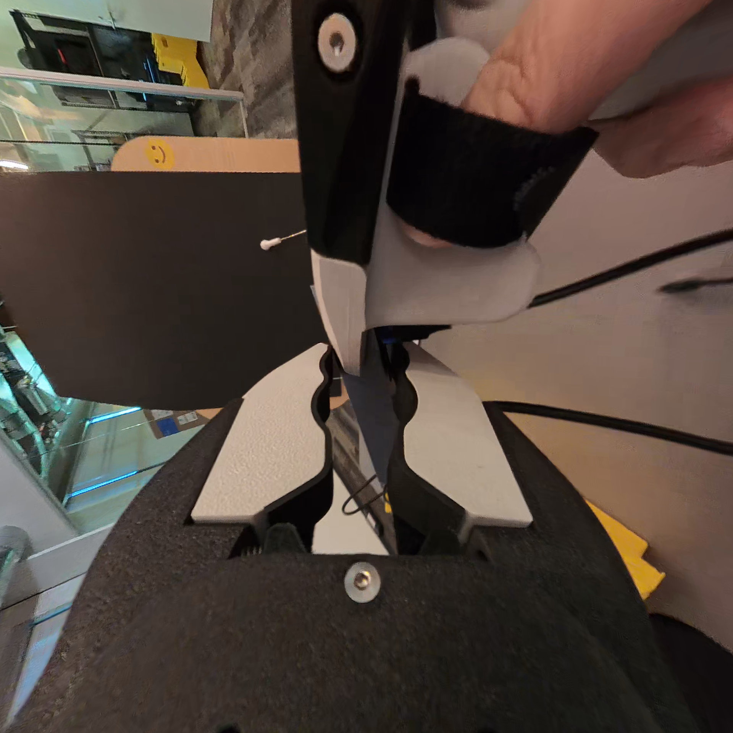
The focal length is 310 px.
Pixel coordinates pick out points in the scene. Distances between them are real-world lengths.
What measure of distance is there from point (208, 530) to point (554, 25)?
10.1cm

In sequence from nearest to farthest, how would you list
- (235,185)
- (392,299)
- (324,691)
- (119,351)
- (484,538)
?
(324,691) < (484,538) < (392,299) < (235,185) < (119,351)

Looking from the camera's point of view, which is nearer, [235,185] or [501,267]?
[501,267]

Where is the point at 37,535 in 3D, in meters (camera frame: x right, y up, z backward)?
(-2.698, -1.389, -2.523)

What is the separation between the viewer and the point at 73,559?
2633 millimetres

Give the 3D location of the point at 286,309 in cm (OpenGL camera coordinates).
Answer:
(-10.1, 7.2, -38.6)

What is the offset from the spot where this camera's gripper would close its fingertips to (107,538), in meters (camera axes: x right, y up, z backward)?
(-0.048, -0.042, 0.085)

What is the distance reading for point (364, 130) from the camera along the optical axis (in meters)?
0.055

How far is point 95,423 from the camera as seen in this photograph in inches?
181.60

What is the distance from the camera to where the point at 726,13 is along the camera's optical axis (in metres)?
0.049

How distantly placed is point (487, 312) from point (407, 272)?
0.024 m

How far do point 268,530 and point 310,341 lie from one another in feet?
1.179

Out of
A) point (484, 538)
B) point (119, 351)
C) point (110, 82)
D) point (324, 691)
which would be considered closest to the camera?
point (324, 691)

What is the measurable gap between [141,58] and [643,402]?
20.818 ft

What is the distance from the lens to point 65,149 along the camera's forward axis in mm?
4378

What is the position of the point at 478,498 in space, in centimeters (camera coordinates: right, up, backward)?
(2.4, -2.9, -6.7)

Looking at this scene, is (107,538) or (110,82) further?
(110,82)

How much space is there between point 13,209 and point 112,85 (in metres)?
3.626

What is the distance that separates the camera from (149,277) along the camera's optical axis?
1.157 feet

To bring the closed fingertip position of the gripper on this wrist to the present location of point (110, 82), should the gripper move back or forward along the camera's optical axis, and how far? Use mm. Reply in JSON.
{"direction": "forward", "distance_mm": 2430}

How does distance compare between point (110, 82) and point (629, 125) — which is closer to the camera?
point (629, 125)

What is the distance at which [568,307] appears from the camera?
29.1 centimetres

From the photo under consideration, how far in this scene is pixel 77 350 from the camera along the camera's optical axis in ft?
1.335

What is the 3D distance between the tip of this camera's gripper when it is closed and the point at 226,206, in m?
0.282

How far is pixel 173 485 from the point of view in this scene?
0.223ft

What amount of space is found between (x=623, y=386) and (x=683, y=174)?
160 millimetres

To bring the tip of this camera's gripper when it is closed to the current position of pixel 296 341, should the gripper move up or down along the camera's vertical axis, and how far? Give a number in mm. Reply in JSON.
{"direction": "up", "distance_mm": 25}
